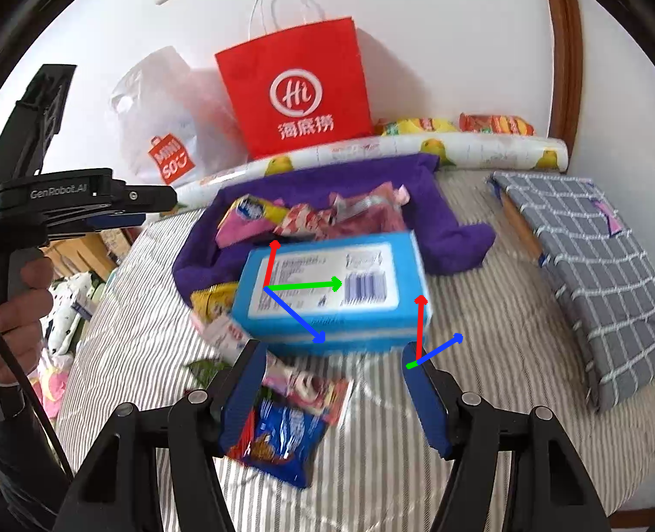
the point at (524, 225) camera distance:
26 cm
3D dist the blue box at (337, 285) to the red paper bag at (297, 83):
34 cm
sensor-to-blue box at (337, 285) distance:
20 cm
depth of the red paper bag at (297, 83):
35 cm
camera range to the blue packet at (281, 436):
16 cm
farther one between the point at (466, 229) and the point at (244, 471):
the point at (466, 229)
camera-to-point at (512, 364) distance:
17 cm
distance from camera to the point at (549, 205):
25 cm
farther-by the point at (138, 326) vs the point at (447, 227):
4 cm
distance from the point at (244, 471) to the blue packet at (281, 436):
5 cm
